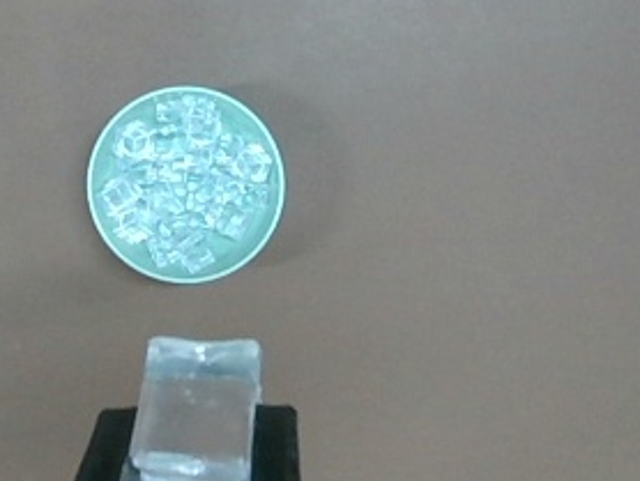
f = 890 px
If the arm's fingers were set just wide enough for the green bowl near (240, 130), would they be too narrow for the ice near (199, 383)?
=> no
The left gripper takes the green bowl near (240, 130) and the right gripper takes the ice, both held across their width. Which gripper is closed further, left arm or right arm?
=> right arm
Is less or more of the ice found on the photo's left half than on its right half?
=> more
